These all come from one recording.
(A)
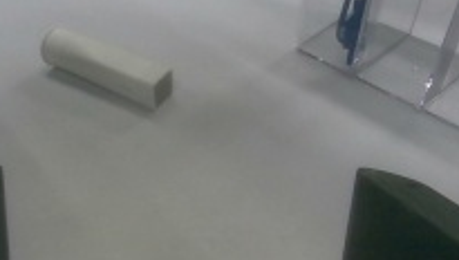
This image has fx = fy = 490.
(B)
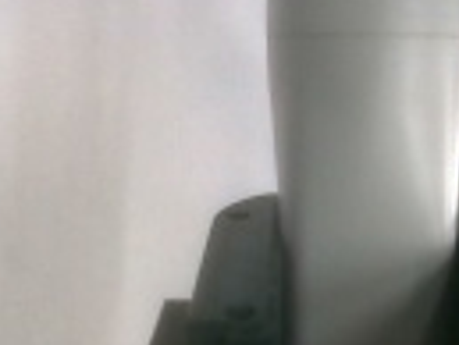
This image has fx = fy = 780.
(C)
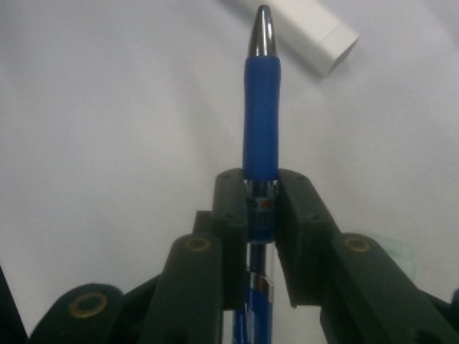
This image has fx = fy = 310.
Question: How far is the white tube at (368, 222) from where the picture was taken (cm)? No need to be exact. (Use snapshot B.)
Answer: 8 centimetres.

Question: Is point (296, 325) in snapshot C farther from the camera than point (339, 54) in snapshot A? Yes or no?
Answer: No.

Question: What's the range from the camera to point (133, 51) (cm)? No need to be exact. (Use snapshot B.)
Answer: 19 centimetres.

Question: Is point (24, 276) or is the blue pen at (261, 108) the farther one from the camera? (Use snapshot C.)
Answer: Point (24, 276).

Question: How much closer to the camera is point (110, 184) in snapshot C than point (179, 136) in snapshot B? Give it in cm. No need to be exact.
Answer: 4 centimetres.

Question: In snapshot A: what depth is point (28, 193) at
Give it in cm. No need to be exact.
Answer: 23 centimetres.

